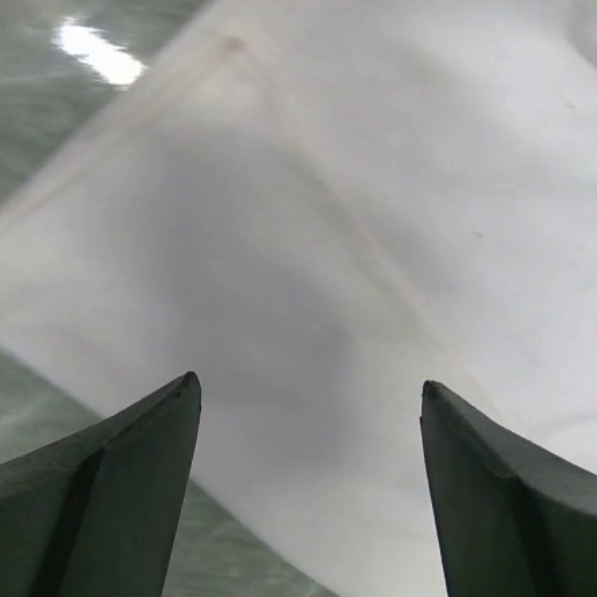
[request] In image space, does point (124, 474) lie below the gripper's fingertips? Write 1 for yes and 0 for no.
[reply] 1.
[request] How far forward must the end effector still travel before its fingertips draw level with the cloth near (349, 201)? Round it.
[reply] Approximately 9 cm.
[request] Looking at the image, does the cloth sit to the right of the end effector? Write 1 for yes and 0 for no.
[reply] 1
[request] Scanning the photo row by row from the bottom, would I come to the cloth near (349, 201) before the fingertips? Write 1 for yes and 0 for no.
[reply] 0.
